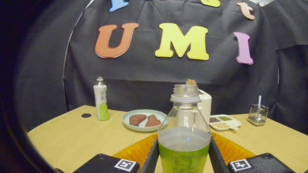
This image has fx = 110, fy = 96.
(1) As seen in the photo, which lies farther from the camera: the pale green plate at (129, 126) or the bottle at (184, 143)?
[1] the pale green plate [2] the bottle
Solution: 1
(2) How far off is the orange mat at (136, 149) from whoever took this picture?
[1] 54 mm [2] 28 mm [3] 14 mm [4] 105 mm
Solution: 4
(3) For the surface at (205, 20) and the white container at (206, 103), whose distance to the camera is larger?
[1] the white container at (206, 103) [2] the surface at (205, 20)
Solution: 2
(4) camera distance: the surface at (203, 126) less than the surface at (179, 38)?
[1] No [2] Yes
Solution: 2
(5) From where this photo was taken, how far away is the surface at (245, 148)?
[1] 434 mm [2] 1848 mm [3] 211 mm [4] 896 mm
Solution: 3
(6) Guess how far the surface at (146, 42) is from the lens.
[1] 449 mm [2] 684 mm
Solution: 2
